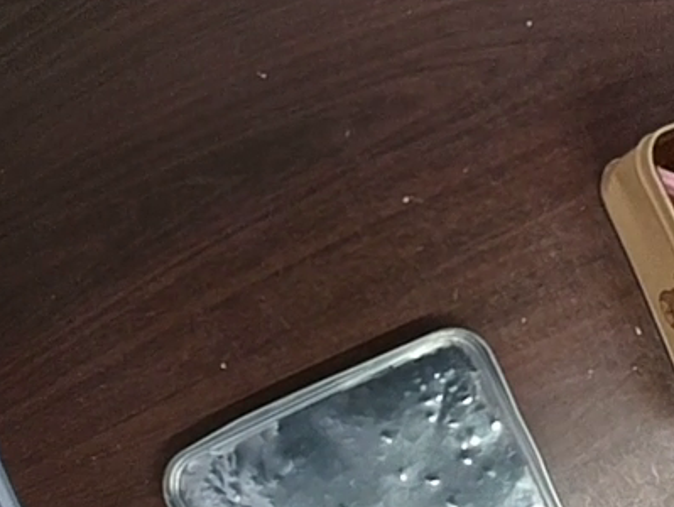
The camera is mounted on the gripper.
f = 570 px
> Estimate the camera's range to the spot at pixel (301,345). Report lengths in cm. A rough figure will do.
It's about 29 cm away.
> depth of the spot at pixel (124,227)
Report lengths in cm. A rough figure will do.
It's about 30 cm away.
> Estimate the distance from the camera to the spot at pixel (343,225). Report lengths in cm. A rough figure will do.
Looks like 30 cm.
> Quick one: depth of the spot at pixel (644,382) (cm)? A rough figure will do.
Close to 28 cm.
